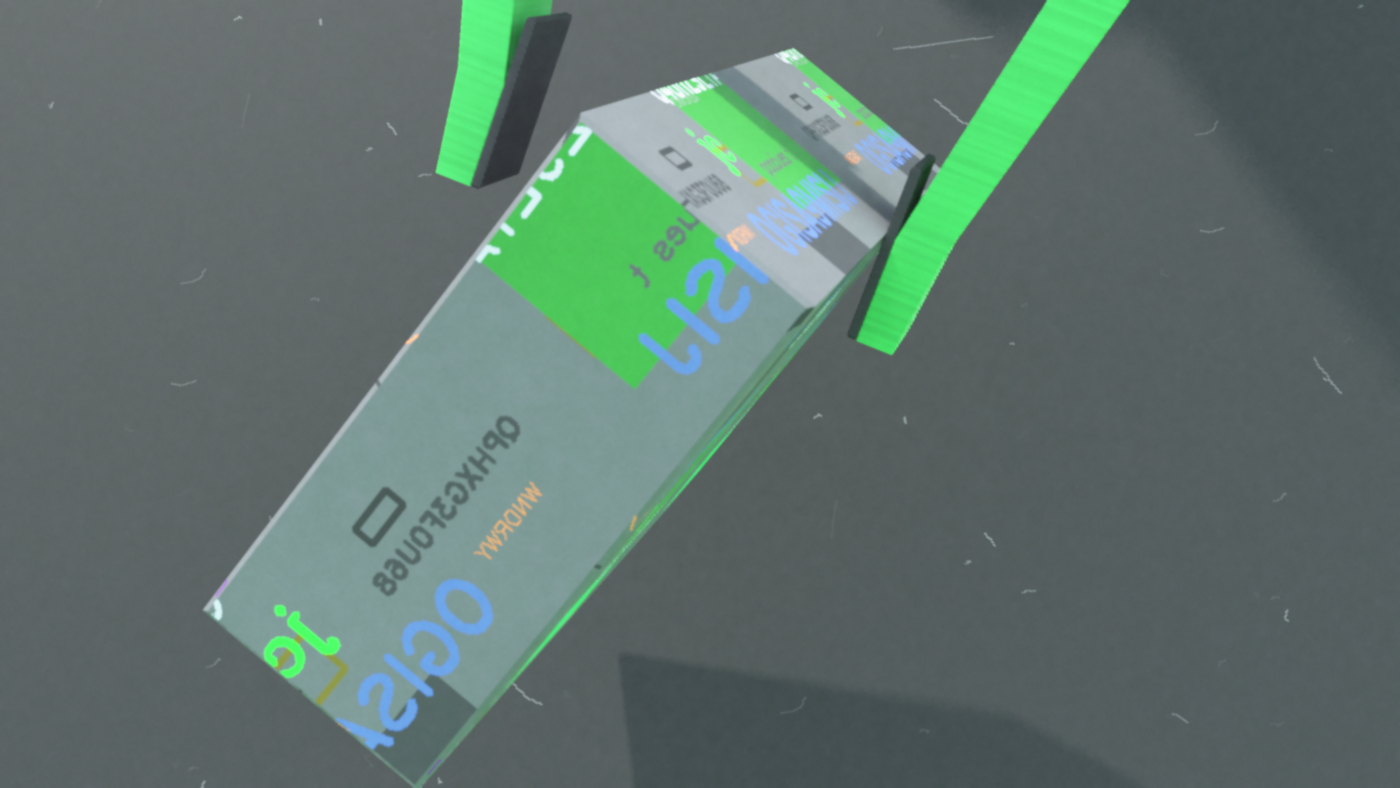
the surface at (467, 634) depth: 310 mm
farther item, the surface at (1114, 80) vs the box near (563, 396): the surface at (1114, 80)
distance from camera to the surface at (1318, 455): 513 mm
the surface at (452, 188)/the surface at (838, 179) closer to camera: the surface at (838, 179)
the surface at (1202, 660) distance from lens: 499 mm
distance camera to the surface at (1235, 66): 542 mm
